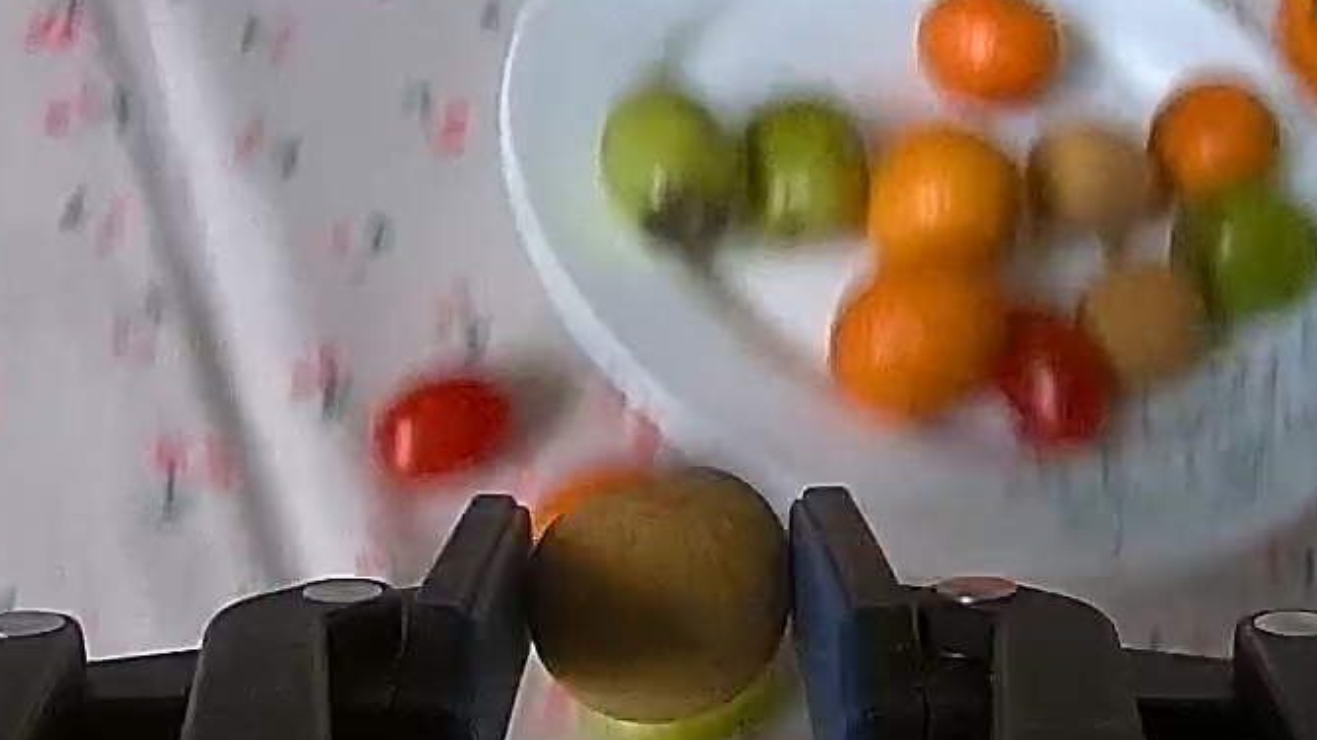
After a horizontal mirror of the image, is the cherry tomato at (445, 426) found to the left or right of the green fruit at (674, 168)?
Options: left | right
right
Scanning the image from left to right, is the cherry tomato at (445, 426) passed before the green fruit at (674, 168)?
Options: yes | no
yes
